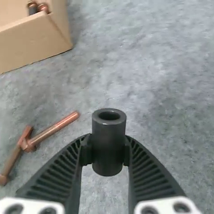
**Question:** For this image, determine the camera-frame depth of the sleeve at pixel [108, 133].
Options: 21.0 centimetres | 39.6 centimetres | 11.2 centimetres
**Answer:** 11.2 centimetres

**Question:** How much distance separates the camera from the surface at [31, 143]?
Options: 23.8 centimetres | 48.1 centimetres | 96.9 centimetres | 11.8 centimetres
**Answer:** 23.8 centimetres

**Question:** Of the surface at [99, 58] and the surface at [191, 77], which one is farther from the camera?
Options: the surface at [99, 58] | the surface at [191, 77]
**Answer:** the surface at [99, 58]

